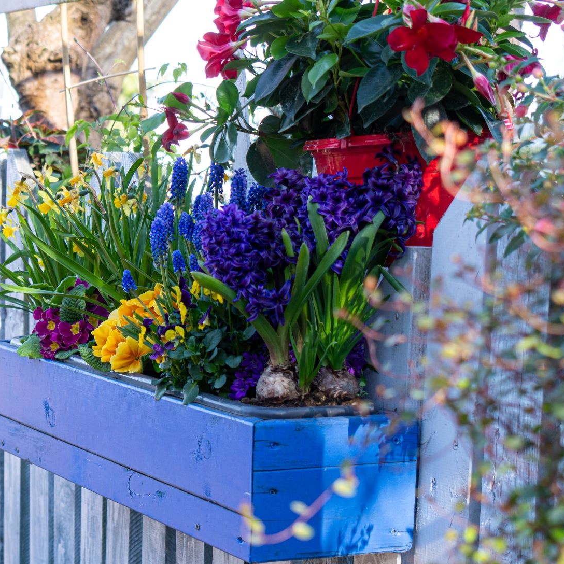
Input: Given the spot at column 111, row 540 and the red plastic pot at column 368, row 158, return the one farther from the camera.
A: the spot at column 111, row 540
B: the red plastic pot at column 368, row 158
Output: A
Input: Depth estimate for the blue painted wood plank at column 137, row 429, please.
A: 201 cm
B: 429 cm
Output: A
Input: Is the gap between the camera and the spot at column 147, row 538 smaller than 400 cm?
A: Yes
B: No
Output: A
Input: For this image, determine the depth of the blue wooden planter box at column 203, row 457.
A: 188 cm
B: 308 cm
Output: A
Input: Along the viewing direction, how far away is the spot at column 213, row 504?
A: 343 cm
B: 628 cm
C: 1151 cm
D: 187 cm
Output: D
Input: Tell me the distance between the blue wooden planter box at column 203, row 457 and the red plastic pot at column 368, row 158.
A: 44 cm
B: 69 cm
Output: A
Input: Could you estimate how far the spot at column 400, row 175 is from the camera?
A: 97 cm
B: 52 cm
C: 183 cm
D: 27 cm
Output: C
